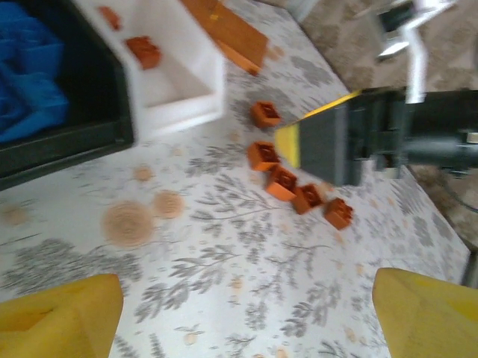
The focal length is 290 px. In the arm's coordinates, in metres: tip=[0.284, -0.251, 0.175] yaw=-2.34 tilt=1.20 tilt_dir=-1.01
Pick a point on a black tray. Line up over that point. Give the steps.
Black tray: pixel (66, 142)
Where the gripper would land: (127, 352)
Gap right in the picture ≈ -0.083 m
Gap up in the picture ≈ 0.120 m
Picture right, in the arm's axes = (cos(yaw), sin(yaw)) = (cos(-2.34), sin(-2.34)) = (-0.696, -0.718)
Picture up, in the arm's axes = (-sin(yaw), cos(yaw)) = (0.718, -0.696)
Move = gap right × picture right + gap up × picture up = -0.083 × (-0.696, -0.718) + 0.120 × (0.718, -0.696) = (0.144, -0.024) m
Goal = tip + move = (0.284, -0.251) + (0.144, -0.024) = (0.428, -0.275) m
Length of the move = √(0.144² + (-0.024)²) = 0.146 m
Already lined up (within 0.02 m)? 0.146 ≥ 0.02, so no
